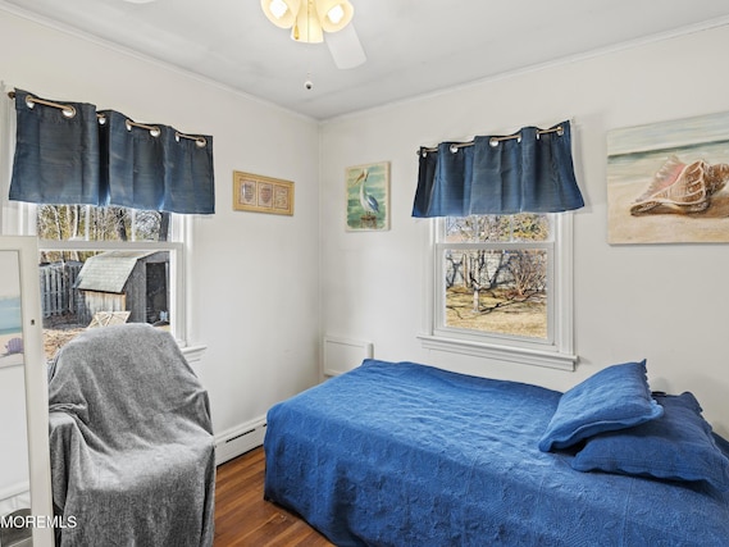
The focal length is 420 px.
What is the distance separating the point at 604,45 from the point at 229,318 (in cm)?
282

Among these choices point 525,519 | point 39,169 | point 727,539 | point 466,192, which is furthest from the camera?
point 466,192

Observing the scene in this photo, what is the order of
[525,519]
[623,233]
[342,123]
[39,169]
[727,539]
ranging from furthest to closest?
1. [342,123]
2. [623,233]
3. [39,169]
4. [525,519]
5. [727,539]

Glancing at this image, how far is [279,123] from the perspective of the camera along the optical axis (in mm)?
3282

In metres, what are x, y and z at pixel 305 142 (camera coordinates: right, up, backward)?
(-0.49, 1.09, -3.52)

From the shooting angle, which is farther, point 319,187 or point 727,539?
point 319,187

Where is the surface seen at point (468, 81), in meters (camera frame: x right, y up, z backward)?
(0.69, 1.28, -2.84)

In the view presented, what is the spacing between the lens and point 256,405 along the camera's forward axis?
3.16m

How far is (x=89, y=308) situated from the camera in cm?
237

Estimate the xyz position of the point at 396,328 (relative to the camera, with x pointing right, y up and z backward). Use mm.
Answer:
(245, -422, -3258)

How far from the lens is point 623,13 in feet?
6.77

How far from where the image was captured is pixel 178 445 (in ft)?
6.47

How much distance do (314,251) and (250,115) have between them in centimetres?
118

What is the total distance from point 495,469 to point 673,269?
1.47 metres

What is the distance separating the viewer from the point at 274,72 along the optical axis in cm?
267

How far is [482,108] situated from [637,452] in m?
2.17

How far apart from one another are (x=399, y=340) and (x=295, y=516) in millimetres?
1403

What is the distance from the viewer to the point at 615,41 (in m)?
2.33

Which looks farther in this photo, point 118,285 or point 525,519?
point 118,285

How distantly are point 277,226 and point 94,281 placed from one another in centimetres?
131

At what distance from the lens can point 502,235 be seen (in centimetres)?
285

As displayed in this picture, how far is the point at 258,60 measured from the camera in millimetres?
2505
